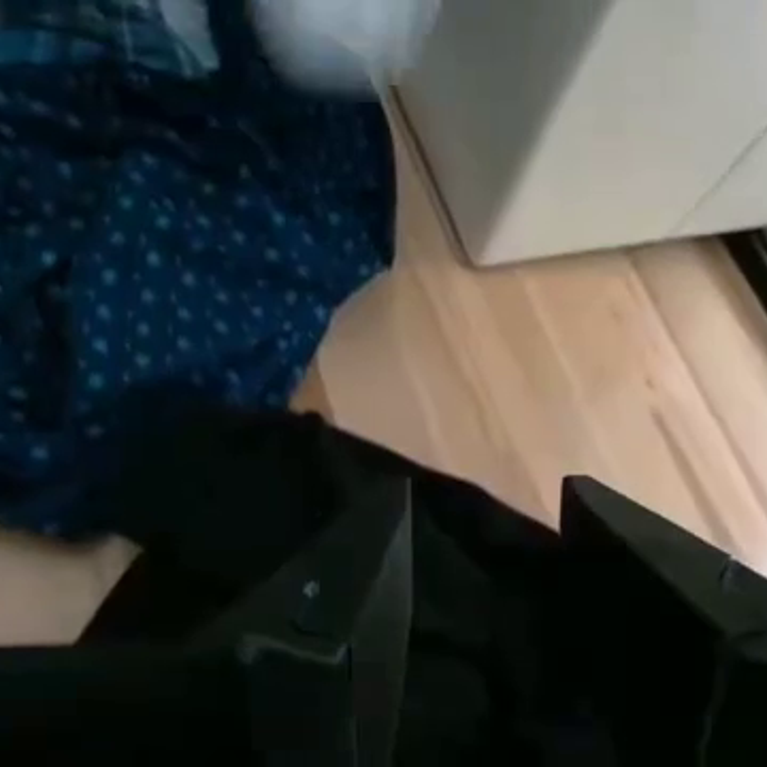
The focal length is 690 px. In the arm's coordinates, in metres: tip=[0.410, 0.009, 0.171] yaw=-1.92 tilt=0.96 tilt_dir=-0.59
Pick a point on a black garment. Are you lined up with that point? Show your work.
Black garment: pixel (484, 586)
Going straight down, the gripper lands at: (304, 681)
Offset right in the image ~ 0.060 m
Offset up in the image ~ 0.033 m
Image right, in the arm's axes = (cos(yaw), sin(yaw)) = (cos(-1.92), sin(-1.92)) = (-0.342, -0.940)
Image up, in the arm's axes = (-sin(yaw), cos(yaw)) = (0.940, -0.342)
Move = offset right * image right + offset up * image up = 0.060 * (-0.342, -0.940) + 0.033 * (0.940, -0.342) = (0.010, -0.068) m
Goal = tip + move = (0.410, 0.009) + (0.010, -0.068) = (0.420, -0.059) m
Length of the move = sqrt(0.010**2 + (-0.068)**2) = 0.069 m
Lined up (within 0.02 m)? 0.069 >= 0.02, so no
